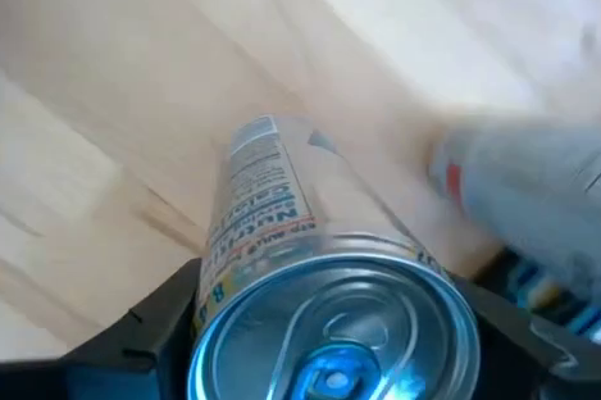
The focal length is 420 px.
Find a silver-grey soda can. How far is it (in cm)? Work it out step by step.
Pixel: (336, 358)
Edge pixels: (202, 277), (449, 280)
Span in the image = √((449 − 202)² + (280 − 277)²) = 247 px
True span ≈ 4.4 cm
Distance = focal length × true span ÷ span in the image = 420 × 4.4 ÷ 247 = 7.5 cm
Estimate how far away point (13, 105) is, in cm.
23.0
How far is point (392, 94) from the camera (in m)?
0.234
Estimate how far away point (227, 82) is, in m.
0.230
